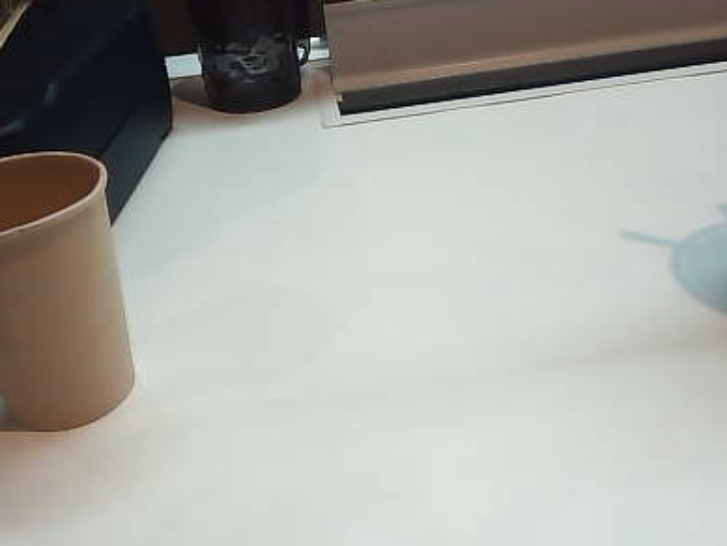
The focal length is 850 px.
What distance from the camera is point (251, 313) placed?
400 mm

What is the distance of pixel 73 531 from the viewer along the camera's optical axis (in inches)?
11.44

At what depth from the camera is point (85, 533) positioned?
0.29 meters

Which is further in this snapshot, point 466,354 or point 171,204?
point 171,204

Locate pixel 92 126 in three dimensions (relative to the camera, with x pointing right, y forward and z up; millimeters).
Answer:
(-149, 467, 80)

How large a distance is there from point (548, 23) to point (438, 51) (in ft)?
0.29

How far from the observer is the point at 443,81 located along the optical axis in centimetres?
65.2

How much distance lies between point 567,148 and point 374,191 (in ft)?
0.41

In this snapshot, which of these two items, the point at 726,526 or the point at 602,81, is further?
the point at 602,81

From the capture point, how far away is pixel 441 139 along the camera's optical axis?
0.56 metres

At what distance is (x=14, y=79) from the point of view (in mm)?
451

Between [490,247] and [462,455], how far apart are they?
0.493 feet

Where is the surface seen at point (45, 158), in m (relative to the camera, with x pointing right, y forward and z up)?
(-0.128, 0.343, 0.046)

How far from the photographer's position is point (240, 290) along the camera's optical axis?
419 millimetres

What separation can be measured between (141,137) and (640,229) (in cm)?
31.0

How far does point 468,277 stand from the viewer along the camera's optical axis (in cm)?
40.9

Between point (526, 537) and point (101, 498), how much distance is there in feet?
0.50

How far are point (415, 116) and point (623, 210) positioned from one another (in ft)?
0.62

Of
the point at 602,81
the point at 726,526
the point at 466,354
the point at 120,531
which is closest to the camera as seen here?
the point at 726,526

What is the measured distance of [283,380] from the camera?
1.157ft

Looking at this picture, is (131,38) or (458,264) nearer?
(458,264)

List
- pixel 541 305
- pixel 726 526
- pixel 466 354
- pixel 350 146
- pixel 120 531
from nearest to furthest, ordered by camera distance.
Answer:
pixel 726 526
pixel 120 531
pixel 466 354
pixel 541 305
pixel 350 146

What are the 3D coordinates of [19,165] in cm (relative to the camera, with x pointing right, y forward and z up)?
(-13.9, 34.3, 4.3)
